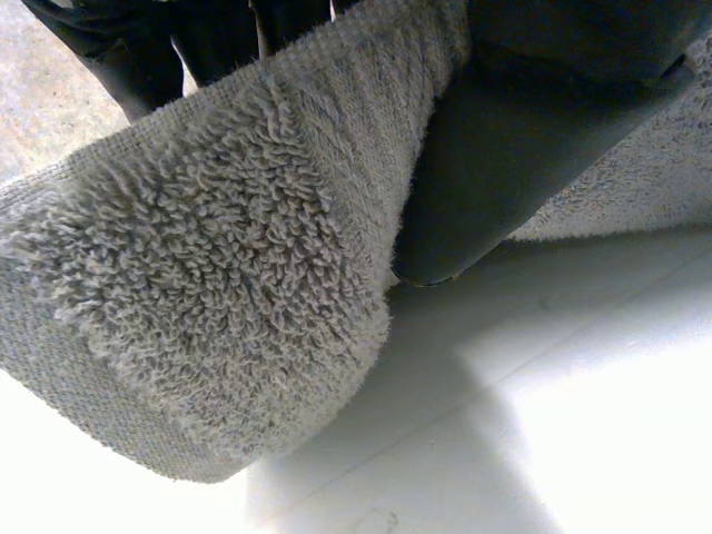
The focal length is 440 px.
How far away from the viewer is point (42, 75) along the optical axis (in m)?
0.530

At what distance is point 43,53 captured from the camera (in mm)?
524

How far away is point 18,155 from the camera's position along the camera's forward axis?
548 mm

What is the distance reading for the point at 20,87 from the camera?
528mm

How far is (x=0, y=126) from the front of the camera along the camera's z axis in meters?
0.534

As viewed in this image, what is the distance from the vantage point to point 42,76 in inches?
20.90
